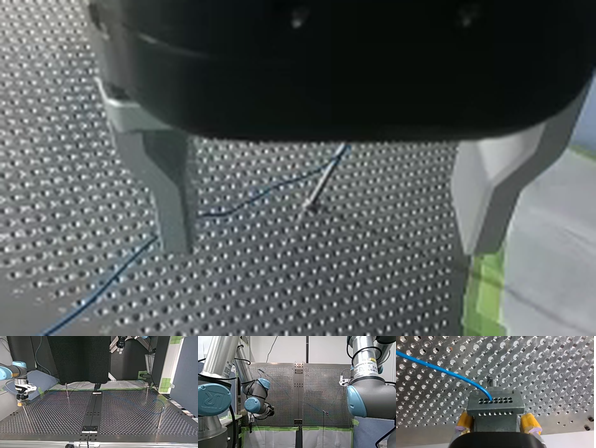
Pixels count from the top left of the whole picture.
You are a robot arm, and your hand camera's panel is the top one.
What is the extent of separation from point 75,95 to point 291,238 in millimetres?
283

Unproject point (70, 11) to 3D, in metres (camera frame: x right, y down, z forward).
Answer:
(-0.278, -0.190, 0.946)

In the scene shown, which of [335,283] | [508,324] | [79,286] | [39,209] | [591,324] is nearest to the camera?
[79,286]

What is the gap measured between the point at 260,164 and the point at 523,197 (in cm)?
38.2

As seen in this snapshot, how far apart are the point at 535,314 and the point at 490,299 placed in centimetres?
6.2

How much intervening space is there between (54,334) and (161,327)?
92 mm

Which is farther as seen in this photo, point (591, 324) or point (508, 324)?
point (591, 324)

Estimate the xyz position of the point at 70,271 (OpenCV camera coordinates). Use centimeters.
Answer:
(-20.1, 9.1, 67.2)

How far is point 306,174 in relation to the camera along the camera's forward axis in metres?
0.90

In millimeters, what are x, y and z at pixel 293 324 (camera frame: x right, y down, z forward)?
(-4, 149, 728)

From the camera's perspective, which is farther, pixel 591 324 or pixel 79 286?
pixel 591 324

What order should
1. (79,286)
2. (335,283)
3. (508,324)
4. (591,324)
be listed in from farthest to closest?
(591,324) → (508,324) → (335,283) → (79,286)

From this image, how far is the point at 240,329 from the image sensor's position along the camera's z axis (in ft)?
2.29

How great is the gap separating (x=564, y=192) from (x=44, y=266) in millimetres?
733

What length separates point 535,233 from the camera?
1.00 meters

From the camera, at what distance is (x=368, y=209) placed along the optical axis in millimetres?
892

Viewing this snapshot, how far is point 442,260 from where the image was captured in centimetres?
87.7

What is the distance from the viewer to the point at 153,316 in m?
0.67

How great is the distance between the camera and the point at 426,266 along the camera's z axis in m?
0.86

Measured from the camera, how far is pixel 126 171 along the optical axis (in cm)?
78.6

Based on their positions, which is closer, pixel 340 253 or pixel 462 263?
pixel 340 253

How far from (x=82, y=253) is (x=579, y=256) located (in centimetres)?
64.2

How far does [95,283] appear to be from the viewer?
0.67 meters
